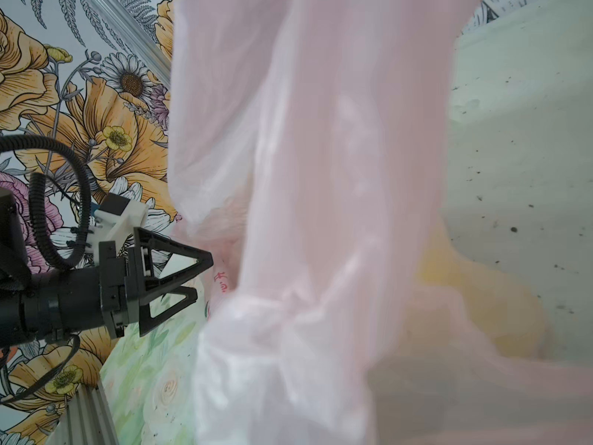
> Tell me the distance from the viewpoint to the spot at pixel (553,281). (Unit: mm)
Approximately 182 mm.
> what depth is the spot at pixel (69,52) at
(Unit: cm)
The depth is 54.1 cm.
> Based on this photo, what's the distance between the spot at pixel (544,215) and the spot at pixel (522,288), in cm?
Around 6.0 cm, point to point.
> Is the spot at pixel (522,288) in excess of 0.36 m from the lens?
Nope
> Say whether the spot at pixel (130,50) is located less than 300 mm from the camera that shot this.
Nope
